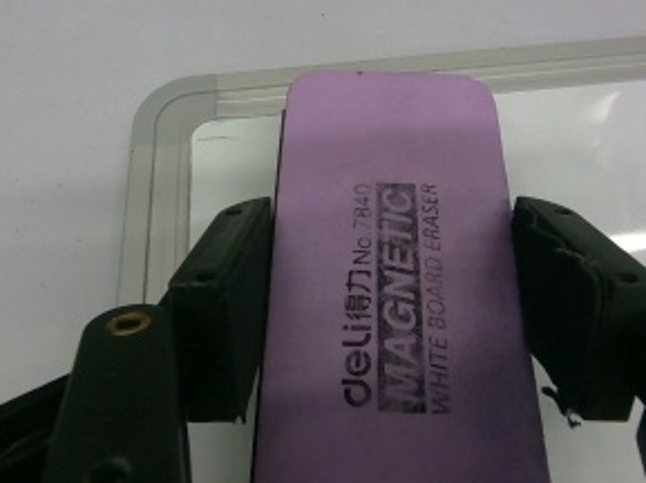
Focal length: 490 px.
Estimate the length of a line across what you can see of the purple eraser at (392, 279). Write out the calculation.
True size ≈ 4.3 cm
Opposite edges: (273, 279), (515, 279)
Apparent size = 515 − 273 = 242 px
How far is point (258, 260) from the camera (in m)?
0.082
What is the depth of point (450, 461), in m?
0.074
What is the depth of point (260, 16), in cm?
18.2
